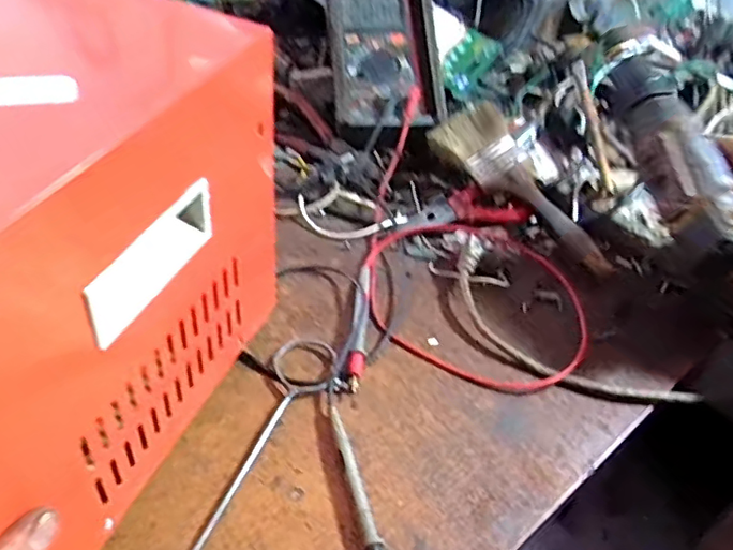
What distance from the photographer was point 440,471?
0.388 metres

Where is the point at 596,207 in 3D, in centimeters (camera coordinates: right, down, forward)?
(21.0, -6.2, 56.6)

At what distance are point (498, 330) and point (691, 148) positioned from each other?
185 millimetres

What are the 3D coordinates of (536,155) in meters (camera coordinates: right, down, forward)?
(0.171, -0.119, 0.625)

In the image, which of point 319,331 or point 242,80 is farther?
point 319,331

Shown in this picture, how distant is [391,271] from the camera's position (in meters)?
0.519

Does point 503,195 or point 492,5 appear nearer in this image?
point 503,195

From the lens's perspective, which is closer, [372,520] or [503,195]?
[372,520]

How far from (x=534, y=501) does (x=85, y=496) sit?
9.80 inches

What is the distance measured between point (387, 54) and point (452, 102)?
10.1 cm

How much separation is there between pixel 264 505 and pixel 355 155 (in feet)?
1.107

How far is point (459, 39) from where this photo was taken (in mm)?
723

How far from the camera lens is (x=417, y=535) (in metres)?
0.356

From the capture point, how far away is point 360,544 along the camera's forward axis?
1.144 ft

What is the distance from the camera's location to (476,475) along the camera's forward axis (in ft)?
1.271

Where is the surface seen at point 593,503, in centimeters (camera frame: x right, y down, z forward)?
(44.9, 45.2, 122.7)

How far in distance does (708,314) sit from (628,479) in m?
0.798

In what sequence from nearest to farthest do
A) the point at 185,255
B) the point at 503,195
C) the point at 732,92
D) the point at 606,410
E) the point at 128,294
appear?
the point at 128,294
the point at 185,255
the point at 606,410
the point at 503,195
the point at 732,92

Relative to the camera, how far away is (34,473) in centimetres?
25.2

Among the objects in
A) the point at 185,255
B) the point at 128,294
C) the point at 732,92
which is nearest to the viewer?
the point at 128,294

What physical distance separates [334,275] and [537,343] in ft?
0.546

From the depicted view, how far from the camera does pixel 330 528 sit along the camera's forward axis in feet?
1.169

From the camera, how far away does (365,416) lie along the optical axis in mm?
412
